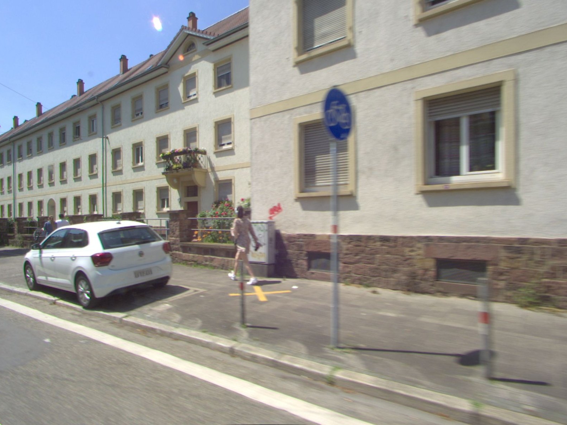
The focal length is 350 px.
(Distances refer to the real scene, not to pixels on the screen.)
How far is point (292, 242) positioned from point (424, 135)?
11.4 ft

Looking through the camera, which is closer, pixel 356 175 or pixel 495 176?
pixel 495 176

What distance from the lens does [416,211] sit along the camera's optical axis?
6.57m

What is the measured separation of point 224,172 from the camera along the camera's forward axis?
58.7ft

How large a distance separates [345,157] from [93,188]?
979 inches

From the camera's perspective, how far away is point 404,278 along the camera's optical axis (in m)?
6.57

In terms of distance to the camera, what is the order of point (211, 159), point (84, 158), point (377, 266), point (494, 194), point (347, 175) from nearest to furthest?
point (494, 194)
point (377, 266)
point (347, 175)
point (211, 159)
point (84, 158)

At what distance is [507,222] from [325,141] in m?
3.78

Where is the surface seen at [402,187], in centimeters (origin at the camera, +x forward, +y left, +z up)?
(672, -223, 46)

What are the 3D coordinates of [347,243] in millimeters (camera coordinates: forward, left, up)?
(7286, -1328, -619)

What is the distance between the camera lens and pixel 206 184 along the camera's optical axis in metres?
18.6

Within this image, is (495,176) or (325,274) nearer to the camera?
(495,176)

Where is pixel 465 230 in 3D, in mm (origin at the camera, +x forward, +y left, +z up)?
(6109, -3096, -288)

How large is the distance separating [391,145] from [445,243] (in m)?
2.01

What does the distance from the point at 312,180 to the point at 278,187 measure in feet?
2.97

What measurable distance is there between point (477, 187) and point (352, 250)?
97.8 inches

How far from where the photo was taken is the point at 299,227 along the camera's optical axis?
806 centimetres

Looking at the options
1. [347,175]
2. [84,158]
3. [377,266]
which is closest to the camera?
[377,266]

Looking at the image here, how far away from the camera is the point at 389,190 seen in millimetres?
6871

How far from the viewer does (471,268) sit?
6.04 meters

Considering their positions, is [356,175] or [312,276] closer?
[356,175]

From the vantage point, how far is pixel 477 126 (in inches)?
256

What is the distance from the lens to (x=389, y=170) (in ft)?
22.5
